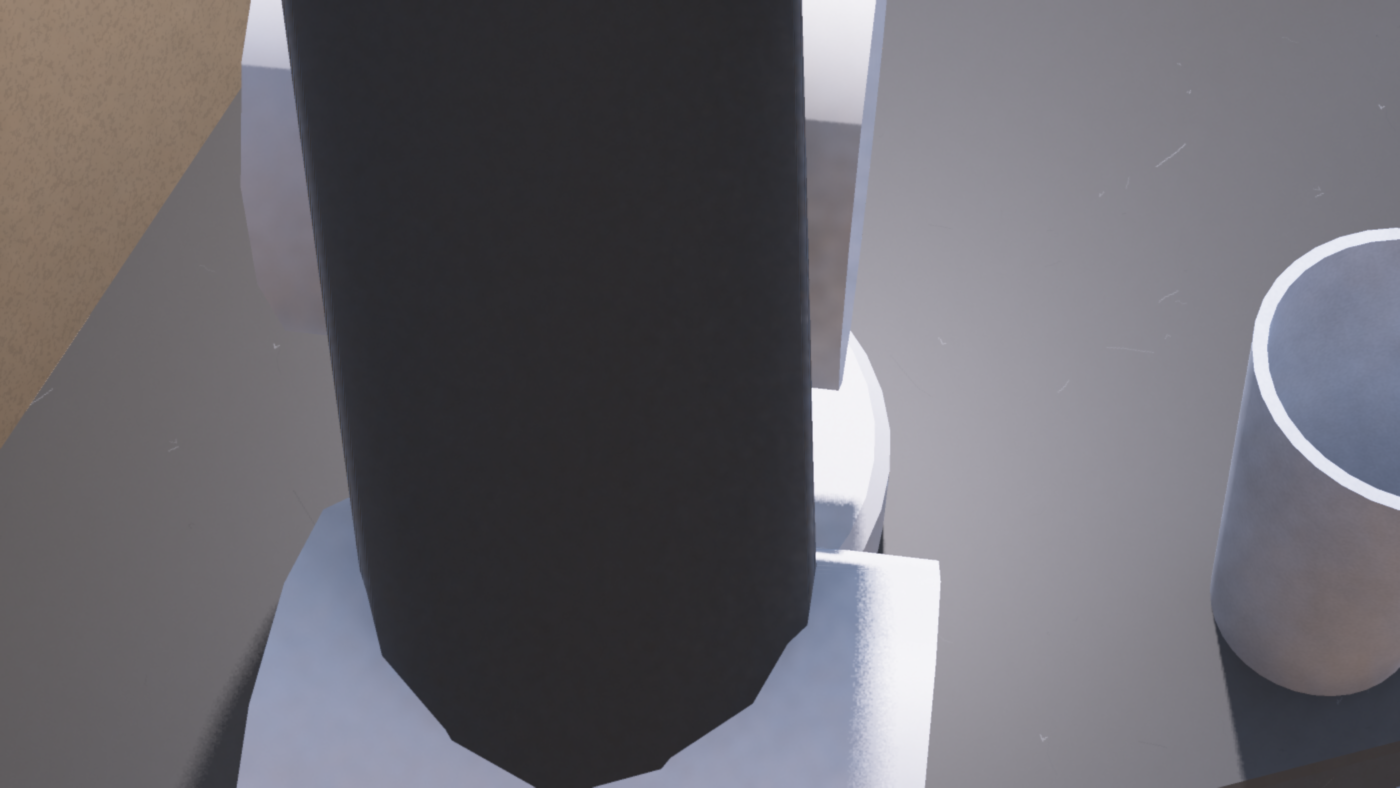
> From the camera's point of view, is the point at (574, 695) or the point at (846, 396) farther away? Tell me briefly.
Looks like the point at (846, 396).
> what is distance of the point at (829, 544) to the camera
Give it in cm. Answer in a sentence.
The depth is 48.7 centimeters.
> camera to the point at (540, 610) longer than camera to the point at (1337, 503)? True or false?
False
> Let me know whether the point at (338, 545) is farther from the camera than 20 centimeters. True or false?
True
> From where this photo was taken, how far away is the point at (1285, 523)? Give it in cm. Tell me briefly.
About 44.2 centimeters from the camera.
